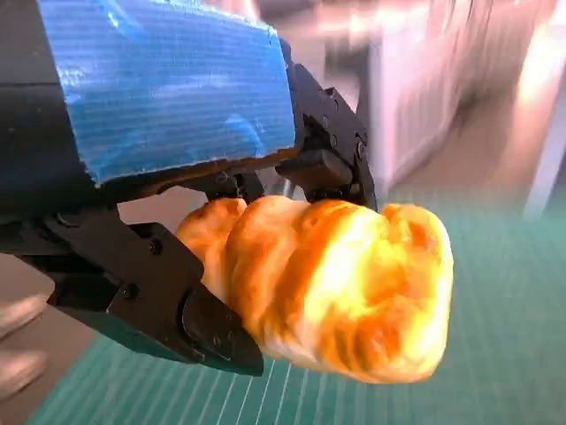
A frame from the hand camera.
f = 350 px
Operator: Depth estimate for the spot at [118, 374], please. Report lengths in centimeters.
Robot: ~20.1 cm
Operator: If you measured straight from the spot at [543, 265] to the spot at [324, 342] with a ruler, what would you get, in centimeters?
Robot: ~19.7 cm
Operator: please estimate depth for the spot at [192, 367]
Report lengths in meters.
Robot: ~0.197 m
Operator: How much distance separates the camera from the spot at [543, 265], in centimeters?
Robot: ~22.0 cm
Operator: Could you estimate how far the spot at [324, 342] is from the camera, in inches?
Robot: ~3.9 in
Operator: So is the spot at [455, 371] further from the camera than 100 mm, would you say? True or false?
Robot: true
